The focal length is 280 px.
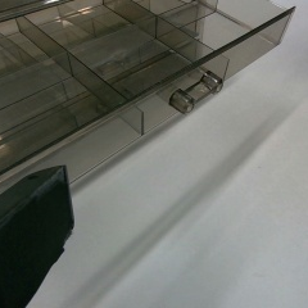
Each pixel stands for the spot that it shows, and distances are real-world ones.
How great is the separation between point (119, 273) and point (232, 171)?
0.369 feet

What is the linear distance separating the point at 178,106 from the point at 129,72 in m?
0.11

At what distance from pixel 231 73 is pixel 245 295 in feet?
0.45

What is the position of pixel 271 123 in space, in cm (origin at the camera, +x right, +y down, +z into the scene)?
(11.2, -2.9, 25.4)

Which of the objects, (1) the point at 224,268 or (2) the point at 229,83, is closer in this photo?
(1) the point at 224,268

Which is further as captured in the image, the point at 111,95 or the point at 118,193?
the point at 118,193

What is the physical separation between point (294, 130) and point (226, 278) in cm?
15.6

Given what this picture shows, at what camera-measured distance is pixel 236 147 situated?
23.5 centimetres

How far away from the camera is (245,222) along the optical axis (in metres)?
0.19

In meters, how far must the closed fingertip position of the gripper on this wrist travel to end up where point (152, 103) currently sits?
0.05

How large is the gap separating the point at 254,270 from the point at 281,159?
0.10m

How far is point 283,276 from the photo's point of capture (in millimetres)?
164

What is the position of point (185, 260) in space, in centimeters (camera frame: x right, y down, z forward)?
(2.0, 6.6, 17.3)

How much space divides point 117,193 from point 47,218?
0.451ft

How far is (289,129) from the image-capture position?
24.9 cm

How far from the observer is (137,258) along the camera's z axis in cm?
17.5

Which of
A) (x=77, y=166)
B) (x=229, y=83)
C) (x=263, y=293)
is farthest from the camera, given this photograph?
(x=229, y=83)

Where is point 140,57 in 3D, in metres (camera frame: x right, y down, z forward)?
(-0.011, -0.085, 0.248)

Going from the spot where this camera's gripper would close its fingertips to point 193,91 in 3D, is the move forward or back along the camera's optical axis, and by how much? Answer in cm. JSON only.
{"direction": "forward", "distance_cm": 3.8}

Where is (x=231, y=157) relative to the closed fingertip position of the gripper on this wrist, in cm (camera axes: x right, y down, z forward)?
(4.3, -0.5, 11.6)

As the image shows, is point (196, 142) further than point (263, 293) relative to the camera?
Yes

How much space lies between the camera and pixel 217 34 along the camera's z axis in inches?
9.58

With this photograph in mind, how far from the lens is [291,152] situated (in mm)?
230

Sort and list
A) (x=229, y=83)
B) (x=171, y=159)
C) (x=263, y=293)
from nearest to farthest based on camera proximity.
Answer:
(x=263, y=293)
(x=171, y=159)
(x=229, y=83)

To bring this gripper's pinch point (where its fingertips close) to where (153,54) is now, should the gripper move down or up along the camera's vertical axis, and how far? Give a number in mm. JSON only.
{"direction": "up", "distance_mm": 97}

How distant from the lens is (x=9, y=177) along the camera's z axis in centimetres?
9.3

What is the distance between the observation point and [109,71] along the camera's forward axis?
9.21 inches
